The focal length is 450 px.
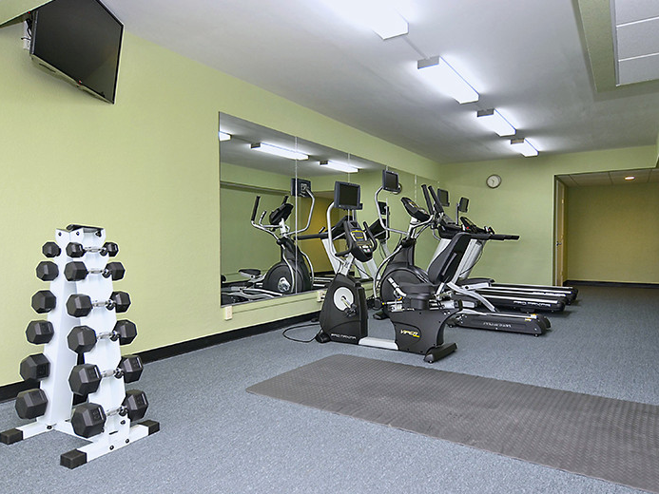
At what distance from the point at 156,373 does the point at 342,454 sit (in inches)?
74.2

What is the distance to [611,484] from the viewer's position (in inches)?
72.5

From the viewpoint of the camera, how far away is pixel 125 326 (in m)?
2.30

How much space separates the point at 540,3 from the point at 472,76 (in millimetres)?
1434

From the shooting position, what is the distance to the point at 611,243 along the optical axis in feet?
35.3

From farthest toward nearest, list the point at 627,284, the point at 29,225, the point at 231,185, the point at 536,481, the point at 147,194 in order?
the point at 627,284 > the point at 231,185 > the point at 147,194 > the point at 29,225 > the point at 536,481

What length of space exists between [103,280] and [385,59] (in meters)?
3.07

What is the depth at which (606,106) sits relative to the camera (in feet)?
17.9

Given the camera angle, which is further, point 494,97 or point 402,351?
point 494,97

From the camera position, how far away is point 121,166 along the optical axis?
351 cm

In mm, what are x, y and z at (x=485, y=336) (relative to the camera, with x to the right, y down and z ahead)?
(1679, 969, 4814)

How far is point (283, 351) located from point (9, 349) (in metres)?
2.08

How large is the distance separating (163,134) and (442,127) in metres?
4.16

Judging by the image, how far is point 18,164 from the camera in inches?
113

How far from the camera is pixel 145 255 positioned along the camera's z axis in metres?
3.67

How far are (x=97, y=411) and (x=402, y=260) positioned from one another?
4502mm

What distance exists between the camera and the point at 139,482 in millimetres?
1868

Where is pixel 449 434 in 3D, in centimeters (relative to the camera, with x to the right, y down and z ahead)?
(62, 97, 232)

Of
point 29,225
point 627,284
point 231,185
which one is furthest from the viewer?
point 627,284

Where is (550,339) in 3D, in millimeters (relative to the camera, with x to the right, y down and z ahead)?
(2304, 970, 4674)

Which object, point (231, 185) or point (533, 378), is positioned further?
point (231, 185)

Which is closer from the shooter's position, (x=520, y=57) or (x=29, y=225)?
(x=29, y=225)

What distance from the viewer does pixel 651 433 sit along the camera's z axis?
2318mm
